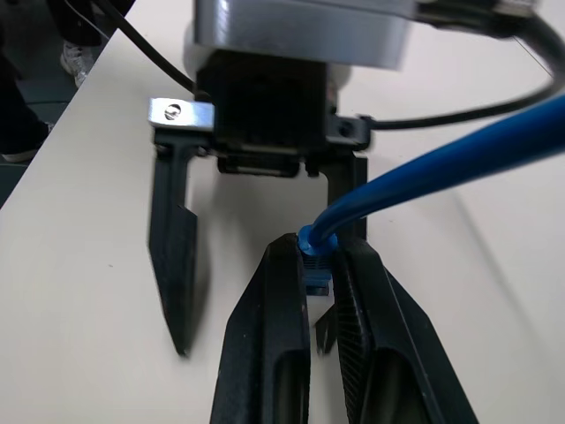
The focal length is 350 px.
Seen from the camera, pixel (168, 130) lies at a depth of 120 millimeters.
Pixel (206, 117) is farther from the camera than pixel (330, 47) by 48 millimeters.
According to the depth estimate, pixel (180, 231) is 121 millimeters from the camera.
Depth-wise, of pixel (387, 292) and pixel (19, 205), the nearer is pixel (387, 292).
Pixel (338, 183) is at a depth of 138 millimeters.
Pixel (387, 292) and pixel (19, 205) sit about 181 millimeters from each other.
